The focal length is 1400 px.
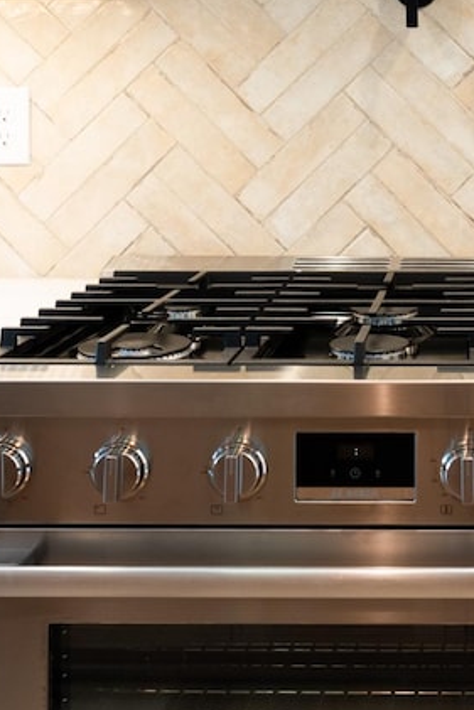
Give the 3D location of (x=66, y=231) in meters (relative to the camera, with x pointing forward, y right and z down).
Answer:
(2.23, -0.27, -0.19)

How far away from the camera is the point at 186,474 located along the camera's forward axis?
4.87ft

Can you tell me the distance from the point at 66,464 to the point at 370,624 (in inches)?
14.3

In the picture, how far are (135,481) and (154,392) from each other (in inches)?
3.8

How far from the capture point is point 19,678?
5.01ft

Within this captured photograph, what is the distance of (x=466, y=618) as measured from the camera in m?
1.46

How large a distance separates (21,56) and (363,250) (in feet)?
2.01

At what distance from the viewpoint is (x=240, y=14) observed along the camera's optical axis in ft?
7.09

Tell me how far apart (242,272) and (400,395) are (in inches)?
26.7

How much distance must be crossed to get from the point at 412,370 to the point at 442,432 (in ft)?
0.25

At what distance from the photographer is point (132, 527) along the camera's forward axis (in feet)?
4.93

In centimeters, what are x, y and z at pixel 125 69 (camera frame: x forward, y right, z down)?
(219, -17, -44)

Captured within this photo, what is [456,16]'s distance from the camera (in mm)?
2130

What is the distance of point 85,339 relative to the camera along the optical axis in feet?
5.62

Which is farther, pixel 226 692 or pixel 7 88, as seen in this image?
pixel 7 88

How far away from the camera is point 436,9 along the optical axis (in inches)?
83.8

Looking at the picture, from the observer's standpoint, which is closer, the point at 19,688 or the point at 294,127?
the point at 19,688

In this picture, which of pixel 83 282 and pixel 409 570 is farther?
pixel 83 282

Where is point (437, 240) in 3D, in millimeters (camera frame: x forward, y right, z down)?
(2169, 314, -180)

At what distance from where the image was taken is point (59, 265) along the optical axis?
2247mm

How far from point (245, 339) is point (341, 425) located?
0.18 metres
